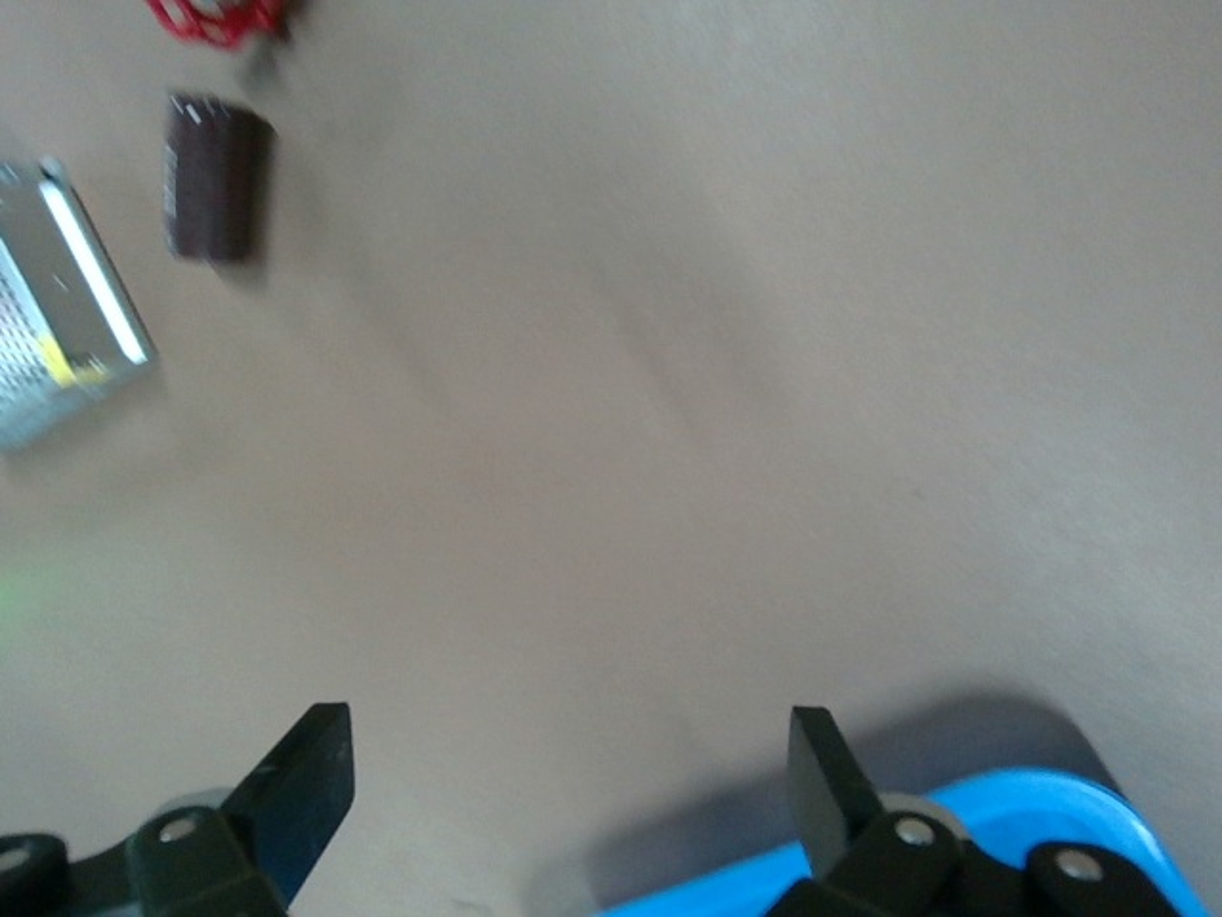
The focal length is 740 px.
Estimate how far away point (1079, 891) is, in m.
0.09
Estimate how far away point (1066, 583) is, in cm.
25.4
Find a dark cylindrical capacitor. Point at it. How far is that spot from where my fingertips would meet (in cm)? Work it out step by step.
Where the fingertips would meet: at (570, 746), depth ~ 16.4 cm
Dark cylindrical capacitor: at (214, 176), depth ~ 28.8 cm
Ahead = object depth - fingertip depth = 28.8 - 16.4 = 12.4 cm
Right of the fingertips ~ -14.7 cm
Down from the fingertips ~ -17.6 cm
Total distance = sqrt(ahead**2 + right**2 + down**2) = sqrt(12.4**2 + (-14.7)**2 + (-17.6)**2) = 26.1 cm
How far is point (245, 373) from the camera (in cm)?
33.0
